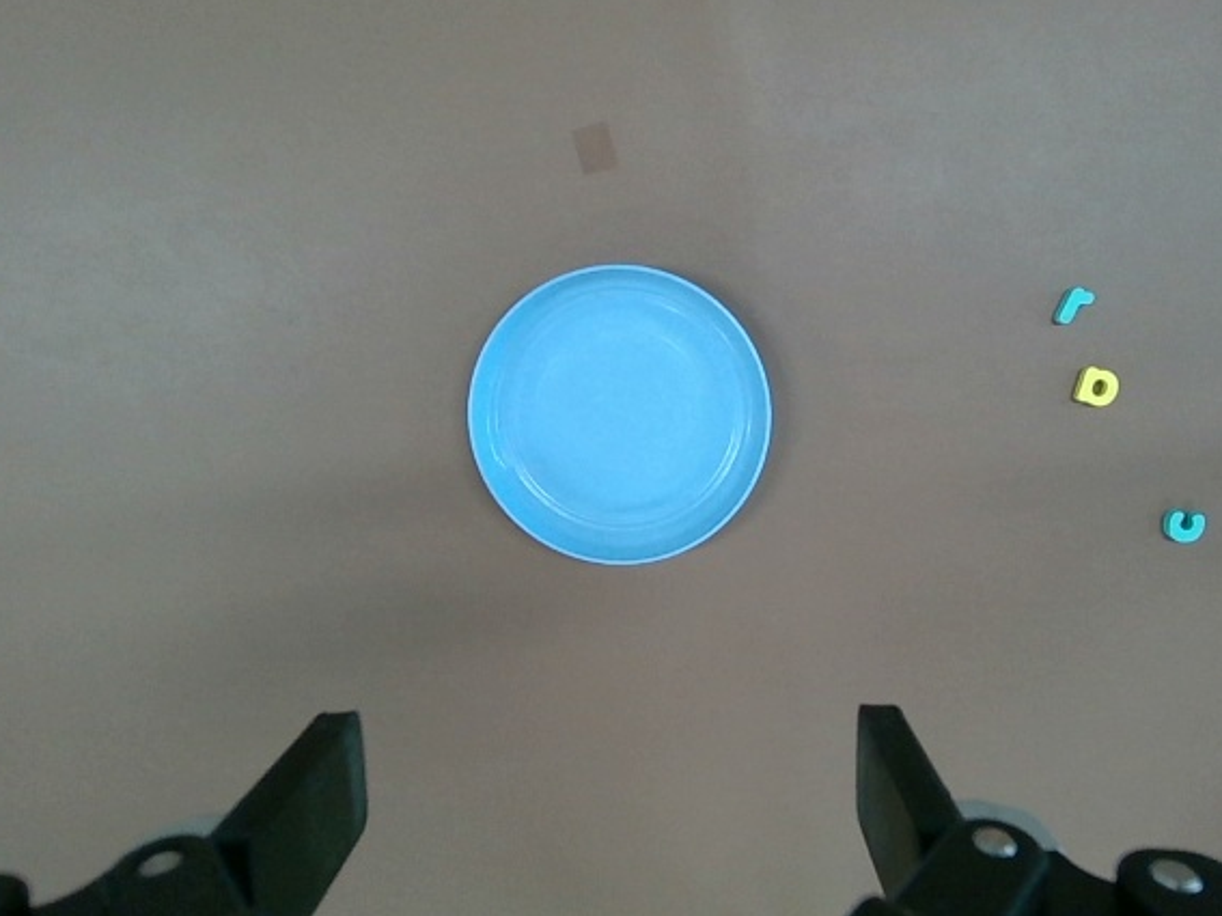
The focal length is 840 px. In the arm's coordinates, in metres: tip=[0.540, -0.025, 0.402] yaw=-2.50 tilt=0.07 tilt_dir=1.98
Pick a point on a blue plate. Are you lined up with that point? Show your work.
Blue plate: at (621, 401)
Spot straight below the gripper: (662, 412)
Gap right in the picture ~ -0.028 m
Gap up in the picture ~ 0.007 m
Picture right, in the arm's axes = (cos(yaw), sin(yaw)) = (cos(-2.50), sin(-2.50)) = (-0.801, -0.598)
Picture up, in the arm's axes = (-sin(yaw), cos(yaw)) = (0.598, -0.801)
Move = gap right * picture right + gap up * picture up = -0.028 * (-0.801, -0.598) + 0.007 * (0.598, -0.801) = (0.027, 0.011) m
Target = tip + move = (0.540, -0.025) + (0.027, 0.011) = (0.567, -0.014) m
Length of the move = sqrt(0.027**2 + 0.011**2) = 0.029 m
Lined up (within 0.02 m)? 0.029 >= 0.02, so no
